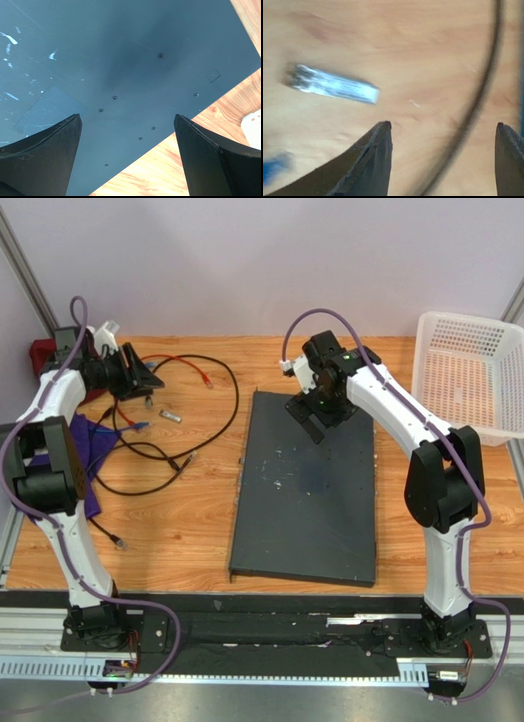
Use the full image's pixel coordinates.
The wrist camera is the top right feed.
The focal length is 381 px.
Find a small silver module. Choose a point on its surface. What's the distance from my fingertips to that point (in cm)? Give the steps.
Where the fingertips would meet: pixel (443, 134), depth: about 14.9 cm
Small silver module: pixel (330, 82), depth: about 23.9 cm
Forward = object depth - fingertip depth = 23.9 - 14.9 = 9.0 cm
Right of the fingertips: about -7.2 cm
Down from the fingertips: about -2.1 cm
Distance = sqrt(forward^2 + right^2 + down^2) = sqrt(9.0^2 + (-7.2)^2 + (-2.1)^2) = 11.7 cm
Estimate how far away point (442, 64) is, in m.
0.30
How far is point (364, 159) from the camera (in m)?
0.10
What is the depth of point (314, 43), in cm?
23.1
